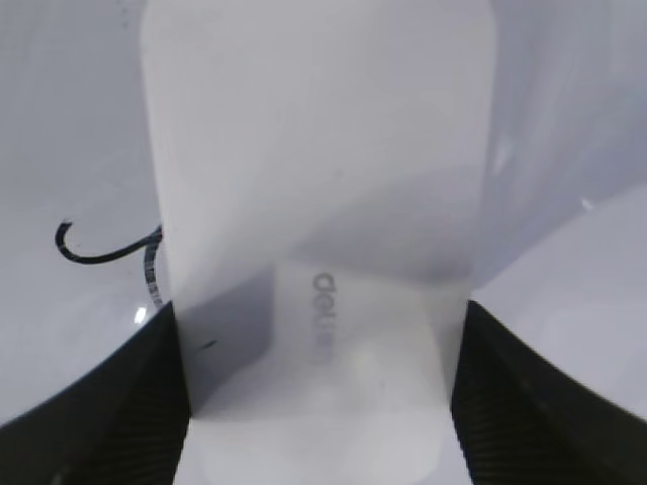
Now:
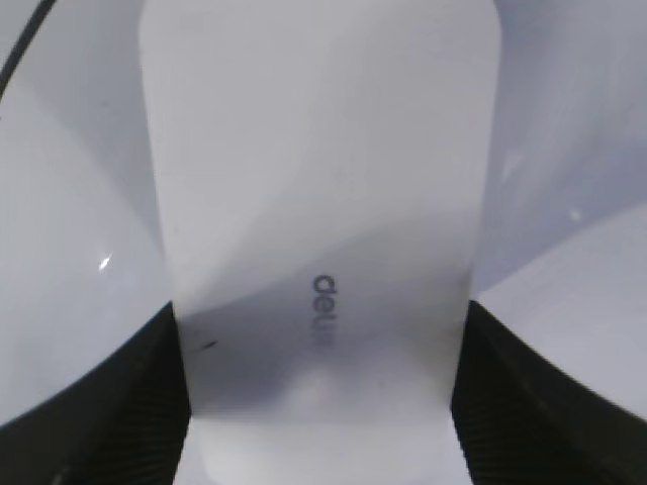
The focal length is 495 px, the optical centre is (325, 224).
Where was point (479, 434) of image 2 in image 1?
on the gripper
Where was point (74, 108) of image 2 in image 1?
out of view
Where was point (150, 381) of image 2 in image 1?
on the gripper
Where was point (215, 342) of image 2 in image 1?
moved
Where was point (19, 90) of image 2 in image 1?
out of view
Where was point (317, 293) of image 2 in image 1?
moved
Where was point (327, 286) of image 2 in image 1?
moved
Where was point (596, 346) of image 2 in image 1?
hidden
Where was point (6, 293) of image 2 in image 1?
out of view
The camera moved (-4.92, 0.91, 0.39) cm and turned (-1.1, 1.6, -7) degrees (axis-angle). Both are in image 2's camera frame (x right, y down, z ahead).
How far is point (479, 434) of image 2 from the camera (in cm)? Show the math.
Match in image 1: it moves with the camera, so can't triangulate
Depth by eye ≈ 9.8 cm
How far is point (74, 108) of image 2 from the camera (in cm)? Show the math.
Match in image 1: out of view, so can't triangulate
Depth by eye ≈ 12.3 cm
